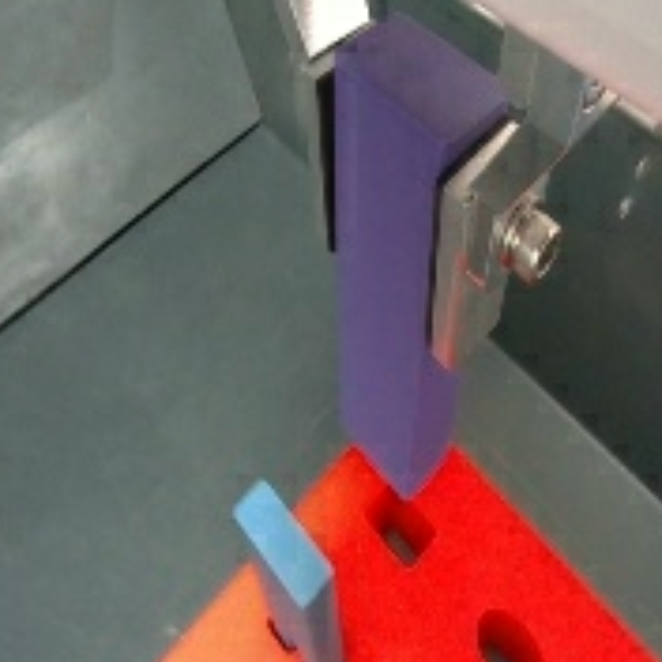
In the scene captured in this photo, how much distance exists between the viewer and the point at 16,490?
40.2cm

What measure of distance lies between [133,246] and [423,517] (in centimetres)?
30.6

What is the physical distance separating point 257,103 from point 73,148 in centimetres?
16.1

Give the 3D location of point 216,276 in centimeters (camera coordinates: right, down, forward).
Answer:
(-9.0, -3.2, 47.7)

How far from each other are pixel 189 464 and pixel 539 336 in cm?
24.7

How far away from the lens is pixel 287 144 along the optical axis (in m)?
0.542

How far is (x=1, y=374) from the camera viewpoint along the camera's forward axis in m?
0.446

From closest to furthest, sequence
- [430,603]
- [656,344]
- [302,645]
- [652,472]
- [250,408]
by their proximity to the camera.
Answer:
[302,645] < [430,603] < [656,344] < [652,472] < [250,408]

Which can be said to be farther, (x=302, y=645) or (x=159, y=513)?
(x=159, y=513)

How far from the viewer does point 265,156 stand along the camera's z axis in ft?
1.767

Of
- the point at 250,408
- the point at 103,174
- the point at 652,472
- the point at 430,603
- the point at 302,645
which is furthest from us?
the point at 103,174

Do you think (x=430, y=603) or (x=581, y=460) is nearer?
(x=430, y=603)

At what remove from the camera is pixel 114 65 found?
1.652ft

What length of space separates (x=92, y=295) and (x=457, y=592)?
33.3 cm

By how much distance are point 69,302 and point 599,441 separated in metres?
0.404

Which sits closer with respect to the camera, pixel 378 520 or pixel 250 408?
pixel 378 520

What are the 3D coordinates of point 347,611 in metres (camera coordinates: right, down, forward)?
(0.009, 0.109, 0.298)

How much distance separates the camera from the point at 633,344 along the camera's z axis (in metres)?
0.342

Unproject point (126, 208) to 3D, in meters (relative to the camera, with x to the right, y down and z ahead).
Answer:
(-0.168, -0.075, 0.502)

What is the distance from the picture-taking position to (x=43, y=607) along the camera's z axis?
0.363 metres

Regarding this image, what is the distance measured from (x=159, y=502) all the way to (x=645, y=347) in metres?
0.314

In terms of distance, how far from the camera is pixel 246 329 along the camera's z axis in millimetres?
451

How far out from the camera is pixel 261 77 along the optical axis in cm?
54.1
